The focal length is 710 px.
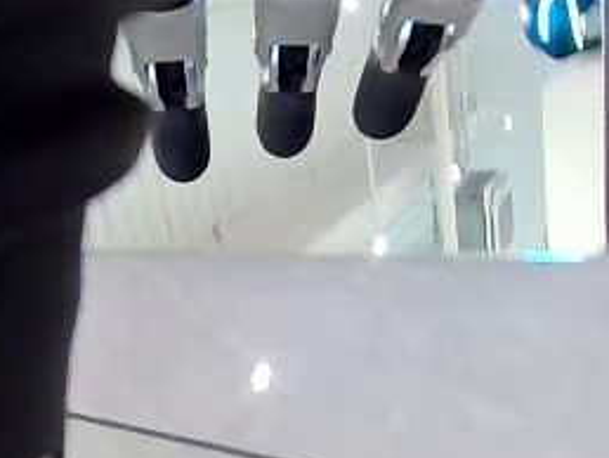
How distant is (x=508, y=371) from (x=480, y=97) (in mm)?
183

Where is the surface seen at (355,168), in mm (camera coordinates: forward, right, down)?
(497, 33, -39)

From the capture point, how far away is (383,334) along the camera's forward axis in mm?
531

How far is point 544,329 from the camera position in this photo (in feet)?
1.56

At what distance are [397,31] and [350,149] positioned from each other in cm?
34.5

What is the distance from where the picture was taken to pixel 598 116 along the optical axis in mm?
420

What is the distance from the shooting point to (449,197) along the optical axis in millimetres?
467

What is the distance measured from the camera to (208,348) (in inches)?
24.68

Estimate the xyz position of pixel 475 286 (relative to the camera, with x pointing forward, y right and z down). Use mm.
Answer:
(482, 109, 39)

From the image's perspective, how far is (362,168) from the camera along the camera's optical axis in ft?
1.62

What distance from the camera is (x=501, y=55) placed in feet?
1.40

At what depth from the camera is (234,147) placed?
1.781ft

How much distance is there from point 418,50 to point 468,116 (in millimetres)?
300

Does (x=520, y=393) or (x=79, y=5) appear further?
(x=520, y=393)

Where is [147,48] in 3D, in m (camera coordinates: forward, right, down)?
(0.130, -0.028, -0.032)

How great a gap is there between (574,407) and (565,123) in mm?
185

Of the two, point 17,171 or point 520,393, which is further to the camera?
point 520,393

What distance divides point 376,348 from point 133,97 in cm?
48.4

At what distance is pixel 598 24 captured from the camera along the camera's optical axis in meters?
0.41

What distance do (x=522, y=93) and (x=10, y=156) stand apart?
0.40 m
